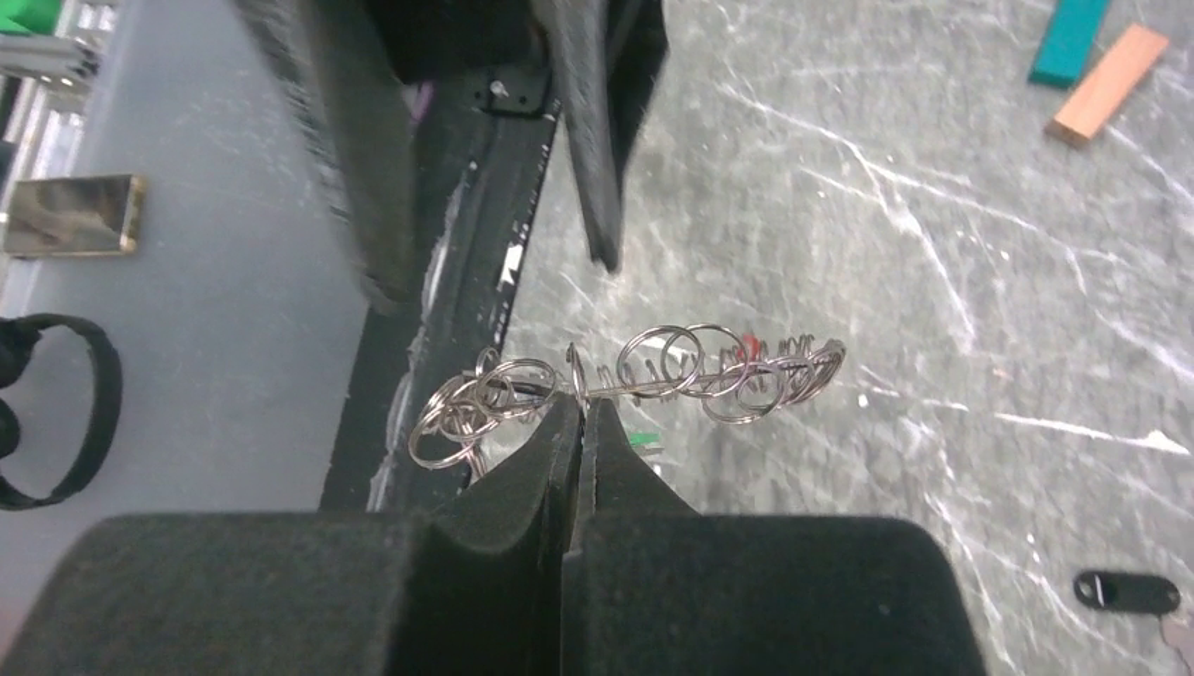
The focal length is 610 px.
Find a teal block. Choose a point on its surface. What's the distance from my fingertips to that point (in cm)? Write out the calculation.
Where the fingertips would meet: at (584, 412), depth ≈ 14.9 cm
Teal block: at (1067, 42), depth ≈ 38.4 cm
Forward = object depth − fingertip depth = 38.4 − 14.9 = 23.5 cm
Right of the fingertips ≈ 29.8 cm
Down from the fingertips ≈ -20.4 cm
Straight-line distance = √(forward² + right² + down²) = √(23.5² + 29.8² + (-20.4)²) = 43.1 cm
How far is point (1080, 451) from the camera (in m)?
0.361
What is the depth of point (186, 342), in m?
0.534
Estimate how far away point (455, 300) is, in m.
0.473
